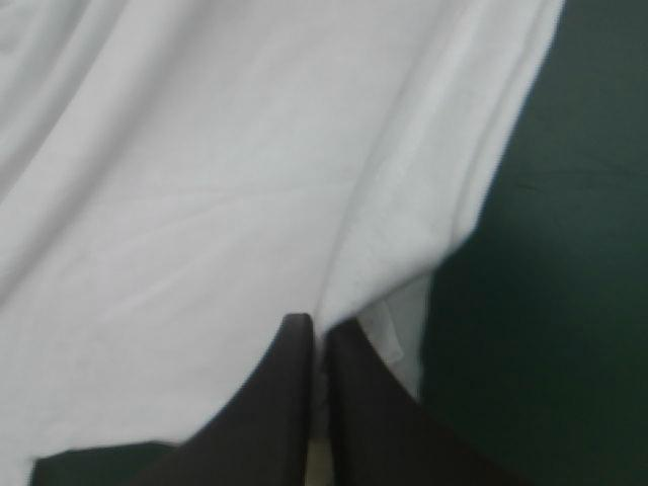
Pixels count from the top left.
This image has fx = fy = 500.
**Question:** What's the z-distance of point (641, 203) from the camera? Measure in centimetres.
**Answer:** The distance between the lens and point (641, 203) is 19.8 centimetres.

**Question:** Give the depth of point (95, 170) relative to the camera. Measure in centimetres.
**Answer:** Seen from the camera, point (95, 170) lies at a depth of 26.3 centimetres.

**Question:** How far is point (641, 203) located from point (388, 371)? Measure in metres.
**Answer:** Taking depth into account, point (641, 203) and point (388, 371) are 0.161 metres apart.

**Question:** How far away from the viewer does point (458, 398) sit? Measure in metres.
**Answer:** From where the picture was taken, point (458, 398) is about 0.219 metres away.

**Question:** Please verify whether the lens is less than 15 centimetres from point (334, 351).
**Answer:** yes

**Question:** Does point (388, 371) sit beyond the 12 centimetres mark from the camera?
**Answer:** no

